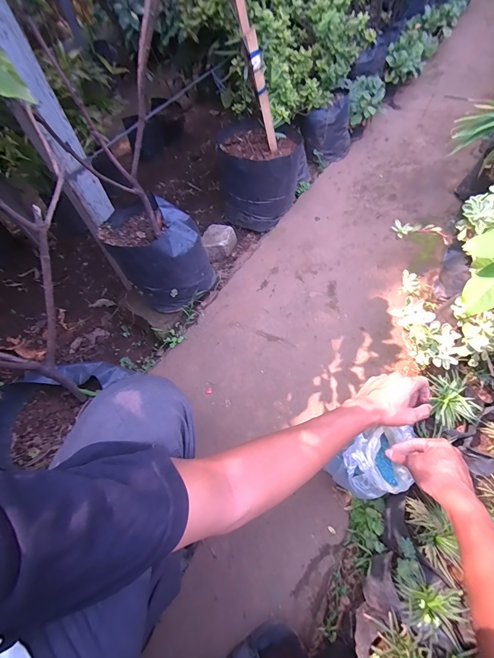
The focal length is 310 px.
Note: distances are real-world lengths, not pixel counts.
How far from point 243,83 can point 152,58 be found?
28.93 inches

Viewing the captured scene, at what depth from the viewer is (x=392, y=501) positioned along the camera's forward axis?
1.780 feet

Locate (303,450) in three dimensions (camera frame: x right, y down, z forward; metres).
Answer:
(0.070, 0.151, 0.383)

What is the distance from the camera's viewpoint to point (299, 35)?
102.9cm

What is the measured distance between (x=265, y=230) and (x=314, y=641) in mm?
1022

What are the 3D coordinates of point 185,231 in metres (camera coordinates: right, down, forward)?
(-0.146, -0.232, 0.734)

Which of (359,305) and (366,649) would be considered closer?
(366,649)

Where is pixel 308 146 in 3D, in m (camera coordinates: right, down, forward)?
(0.230, -0.684, 1.159)

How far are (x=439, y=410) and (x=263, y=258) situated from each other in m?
0.625

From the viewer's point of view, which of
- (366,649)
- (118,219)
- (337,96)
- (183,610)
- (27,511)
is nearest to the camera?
(27,511)

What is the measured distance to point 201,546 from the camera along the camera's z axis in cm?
57.5

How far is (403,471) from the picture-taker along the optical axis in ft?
1.692

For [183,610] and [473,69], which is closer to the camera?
[183,610]

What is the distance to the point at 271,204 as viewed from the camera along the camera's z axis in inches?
39.53

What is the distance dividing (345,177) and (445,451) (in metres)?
1.002

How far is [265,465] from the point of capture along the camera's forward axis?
0.353 meters

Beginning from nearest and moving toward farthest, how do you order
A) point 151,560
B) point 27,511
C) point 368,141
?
point 27,511 → point 151,560 → point 368,141

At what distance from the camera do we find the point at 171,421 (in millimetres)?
320

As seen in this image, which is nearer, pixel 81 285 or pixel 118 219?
pixel 118 219

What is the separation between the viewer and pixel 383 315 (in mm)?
806

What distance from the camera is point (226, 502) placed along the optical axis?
0.312 metres

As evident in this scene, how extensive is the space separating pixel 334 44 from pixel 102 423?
122.8 cm

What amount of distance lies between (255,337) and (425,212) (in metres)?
0.706
